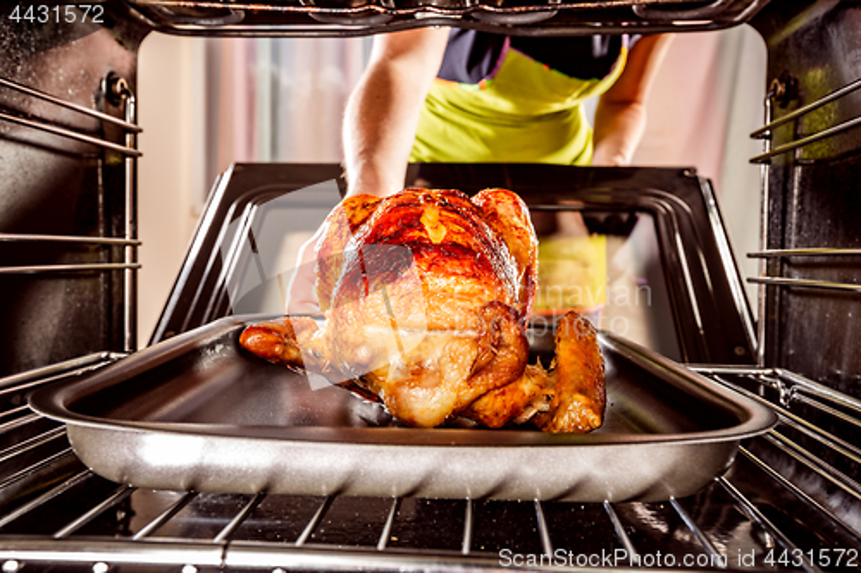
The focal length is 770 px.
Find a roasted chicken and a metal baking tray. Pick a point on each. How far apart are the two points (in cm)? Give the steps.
Roasted chicken: at (439, 314), depth ≈ 45.6 cm
Metal baking tray: at (376, 455), depth ≈ 34.8 cm
Difference across the image ≈ 6.7 cm
Depth difference = 45.6 - 34.8 = 10.8 cm
Distance = √(difference across the image² + depth difference²) = √(6.7² + 10.8²) = 12.7 cm
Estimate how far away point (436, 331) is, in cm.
45.1
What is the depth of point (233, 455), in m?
0.354
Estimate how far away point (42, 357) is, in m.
0.585
